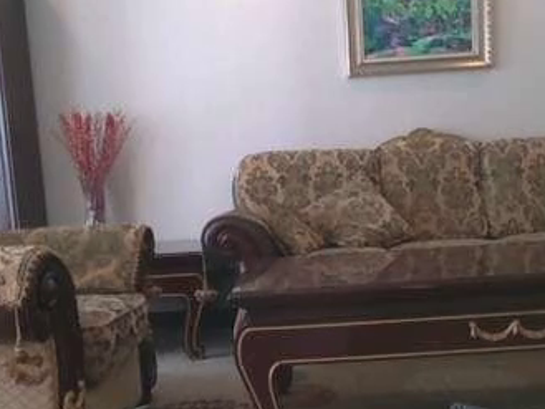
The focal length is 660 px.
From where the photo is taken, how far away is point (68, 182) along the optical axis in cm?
377.8

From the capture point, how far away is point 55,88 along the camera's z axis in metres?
3.771

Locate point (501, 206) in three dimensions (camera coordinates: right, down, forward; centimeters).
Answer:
(117.7, 1.3, 338.1)

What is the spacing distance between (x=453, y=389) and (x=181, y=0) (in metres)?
2.583

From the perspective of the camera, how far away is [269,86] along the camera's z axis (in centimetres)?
374.7

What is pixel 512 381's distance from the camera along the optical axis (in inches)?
91.98

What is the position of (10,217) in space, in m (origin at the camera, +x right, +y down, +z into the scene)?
(-1.350, 0.072, 3.362)

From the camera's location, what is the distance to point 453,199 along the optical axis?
3.402m

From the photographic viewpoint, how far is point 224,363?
2.829 meters

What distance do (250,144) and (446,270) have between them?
83.33 inches

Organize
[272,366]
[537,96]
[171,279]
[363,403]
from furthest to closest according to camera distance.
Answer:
1. [537,96]
2. [171,279]
3. [363,403]
4. [272,366]

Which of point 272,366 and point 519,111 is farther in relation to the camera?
point 519,111

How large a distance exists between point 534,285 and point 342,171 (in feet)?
6.110

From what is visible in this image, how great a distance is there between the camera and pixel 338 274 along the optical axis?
1881mm

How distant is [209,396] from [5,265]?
1.233 meters

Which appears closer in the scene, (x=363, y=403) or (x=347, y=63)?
(x=363, y=403)

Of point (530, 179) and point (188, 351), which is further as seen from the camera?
point (530, 179)

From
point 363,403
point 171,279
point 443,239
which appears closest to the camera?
point 363,403

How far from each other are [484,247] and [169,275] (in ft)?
4.488

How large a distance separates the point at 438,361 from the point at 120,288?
1.279 meters

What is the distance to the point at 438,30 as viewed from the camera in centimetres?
370.9

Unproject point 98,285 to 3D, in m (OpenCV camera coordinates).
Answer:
(-0.595, 0.279, 2.211)

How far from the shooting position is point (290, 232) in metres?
2.962
